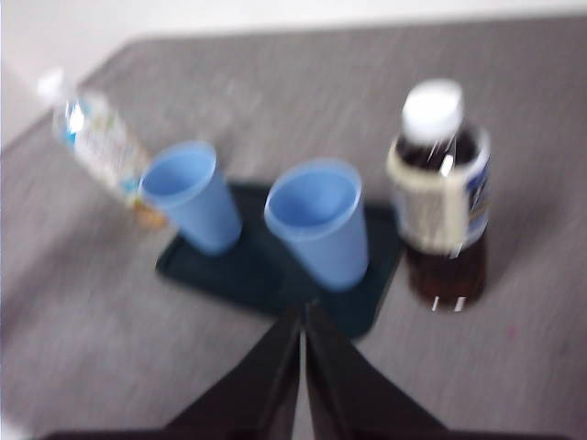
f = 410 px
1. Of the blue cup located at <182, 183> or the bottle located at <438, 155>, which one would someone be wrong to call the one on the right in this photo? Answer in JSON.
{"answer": "the blue cup"}
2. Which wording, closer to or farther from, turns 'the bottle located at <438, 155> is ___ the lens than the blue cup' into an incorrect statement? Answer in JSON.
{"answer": "farther from"}
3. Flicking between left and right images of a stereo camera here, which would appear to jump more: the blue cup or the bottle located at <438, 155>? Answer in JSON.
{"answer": "the bottle"}
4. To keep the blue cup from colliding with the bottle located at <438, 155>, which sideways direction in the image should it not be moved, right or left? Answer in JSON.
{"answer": "right"}
